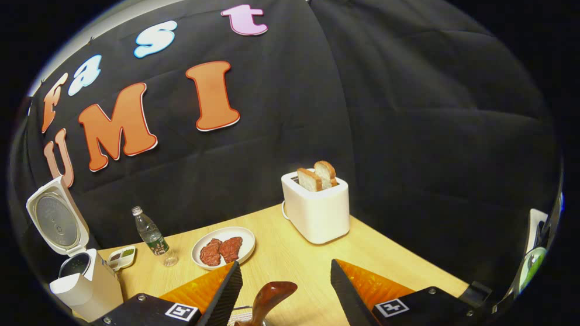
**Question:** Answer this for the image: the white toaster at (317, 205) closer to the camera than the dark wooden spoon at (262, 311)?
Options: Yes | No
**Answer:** No

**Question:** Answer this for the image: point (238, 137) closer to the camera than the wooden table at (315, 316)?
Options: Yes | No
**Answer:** No

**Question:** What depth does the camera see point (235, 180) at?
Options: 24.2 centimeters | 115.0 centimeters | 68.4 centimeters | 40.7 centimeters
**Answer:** 68.4 centimeters

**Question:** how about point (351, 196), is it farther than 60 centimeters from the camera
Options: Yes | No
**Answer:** Yes

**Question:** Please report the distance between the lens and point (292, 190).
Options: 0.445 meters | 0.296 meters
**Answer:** 0.445 meters

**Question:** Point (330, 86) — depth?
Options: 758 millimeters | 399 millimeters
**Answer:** 758 millimeters

